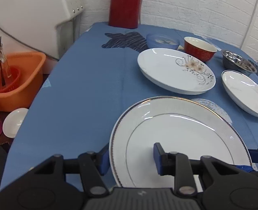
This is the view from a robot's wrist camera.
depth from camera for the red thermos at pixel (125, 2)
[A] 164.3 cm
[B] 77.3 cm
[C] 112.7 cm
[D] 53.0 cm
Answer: [D] 53.0 cm
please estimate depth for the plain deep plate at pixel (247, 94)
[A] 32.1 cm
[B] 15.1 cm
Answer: [A] 32.1 cm
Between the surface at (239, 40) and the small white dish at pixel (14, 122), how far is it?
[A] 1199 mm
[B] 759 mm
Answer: [A] 1199 mm
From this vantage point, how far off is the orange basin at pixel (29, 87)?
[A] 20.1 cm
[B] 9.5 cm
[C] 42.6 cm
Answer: [C] 42.6 cm
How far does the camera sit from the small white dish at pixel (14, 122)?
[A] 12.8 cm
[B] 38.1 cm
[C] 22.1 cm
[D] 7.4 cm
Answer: [B] 38.1 cm
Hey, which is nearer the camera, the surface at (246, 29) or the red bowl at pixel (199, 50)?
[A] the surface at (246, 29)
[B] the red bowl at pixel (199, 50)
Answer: [B] the red bowl at pixel (199, 50)
